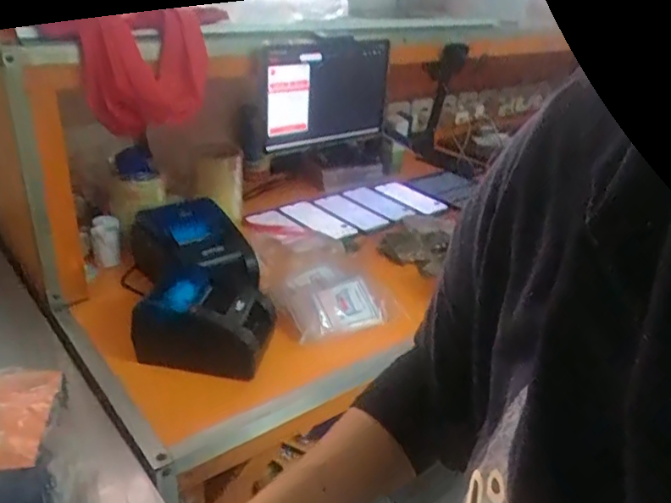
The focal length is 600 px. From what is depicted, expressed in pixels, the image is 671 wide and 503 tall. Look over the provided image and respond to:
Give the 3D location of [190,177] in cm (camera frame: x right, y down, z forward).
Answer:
(-27.4, -14.0, 112.5)

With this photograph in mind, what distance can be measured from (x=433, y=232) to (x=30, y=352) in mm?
703

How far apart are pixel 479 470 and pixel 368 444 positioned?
148 millimetres

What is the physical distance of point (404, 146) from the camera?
1.453 m

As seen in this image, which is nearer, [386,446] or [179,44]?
[386,446]

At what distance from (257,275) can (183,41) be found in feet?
1.114

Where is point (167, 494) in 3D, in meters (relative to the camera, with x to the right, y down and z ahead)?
(-0.172, 0.250, 0.612)

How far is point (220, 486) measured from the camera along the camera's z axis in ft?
2.208

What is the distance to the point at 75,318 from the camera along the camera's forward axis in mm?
850

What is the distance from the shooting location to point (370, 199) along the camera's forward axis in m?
1.278

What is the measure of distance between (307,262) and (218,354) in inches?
11.61

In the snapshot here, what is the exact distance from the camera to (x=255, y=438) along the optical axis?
0.678 metres

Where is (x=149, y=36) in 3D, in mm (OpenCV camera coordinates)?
(-242, -279, 777)

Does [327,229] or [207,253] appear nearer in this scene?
[207,253]

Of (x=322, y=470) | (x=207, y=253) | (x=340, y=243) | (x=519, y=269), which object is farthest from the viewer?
(x=340, y=243)

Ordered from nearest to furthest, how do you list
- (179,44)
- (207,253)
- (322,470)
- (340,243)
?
(322,470) → (179,44) → (207,253) → (340,243)

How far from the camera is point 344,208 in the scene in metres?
1.210

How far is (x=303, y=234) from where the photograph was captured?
3.265 feet

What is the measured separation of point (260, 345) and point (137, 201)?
1.267 feet

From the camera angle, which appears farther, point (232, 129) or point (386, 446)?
point (232, 129)

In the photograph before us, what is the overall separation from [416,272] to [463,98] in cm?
79.7

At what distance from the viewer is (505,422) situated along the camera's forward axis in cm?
25.6

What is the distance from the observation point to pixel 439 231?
3.676 ft
